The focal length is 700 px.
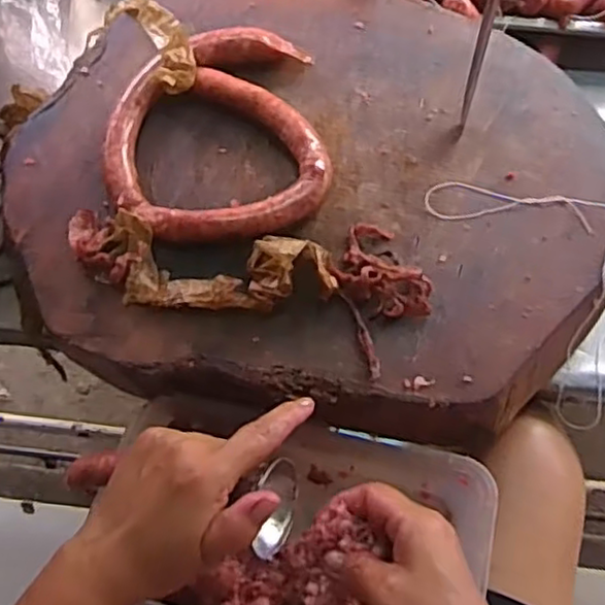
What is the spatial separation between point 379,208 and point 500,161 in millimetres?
103

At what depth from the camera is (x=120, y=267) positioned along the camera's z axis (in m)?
0.48

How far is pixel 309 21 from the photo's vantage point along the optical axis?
58.6cm

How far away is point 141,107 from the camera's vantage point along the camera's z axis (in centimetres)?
53.4

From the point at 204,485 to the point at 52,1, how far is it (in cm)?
50.4

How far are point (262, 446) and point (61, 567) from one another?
133 millimetres

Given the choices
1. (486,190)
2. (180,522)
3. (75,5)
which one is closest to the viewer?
(180,522)

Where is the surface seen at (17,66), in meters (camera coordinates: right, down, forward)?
(-0.268, -0.221, 0.639)

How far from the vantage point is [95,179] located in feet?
1.75

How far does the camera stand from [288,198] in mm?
500

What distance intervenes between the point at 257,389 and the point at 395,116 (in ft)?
0.80

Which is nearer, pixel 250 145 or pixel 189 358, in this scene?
pixel 189 358

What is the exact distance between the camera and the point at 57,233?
0.51m

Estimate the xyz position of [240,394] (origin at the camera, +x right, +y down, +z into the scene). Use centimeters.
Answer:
(-4.2, 6.2, 47.7)

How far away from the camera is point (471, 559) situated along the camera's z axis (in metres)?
0.48

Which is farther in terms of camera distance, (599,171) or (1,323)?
(1,323)

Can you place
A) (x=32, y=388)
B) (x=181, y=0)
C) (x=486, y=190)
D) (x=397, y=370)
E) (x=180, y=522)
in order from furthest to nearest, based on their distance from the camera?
(x=32, y=388)
(x=181, y=0)
(x=486, y=190)
(x=397, y=370)
(x=180, y=522)

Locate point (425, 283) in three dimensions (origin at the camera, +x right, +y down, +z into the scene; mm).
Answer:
(85, -13, 490)

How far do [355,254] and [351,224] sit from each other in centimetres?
3.0

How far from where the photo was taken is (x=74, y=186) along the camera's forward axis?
0.53 metres

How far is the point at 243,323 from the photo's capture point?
48.7 centimetres

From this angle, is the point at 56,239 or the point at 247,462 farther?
the point at 56,239

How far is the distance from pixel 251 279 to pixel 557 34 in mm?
400
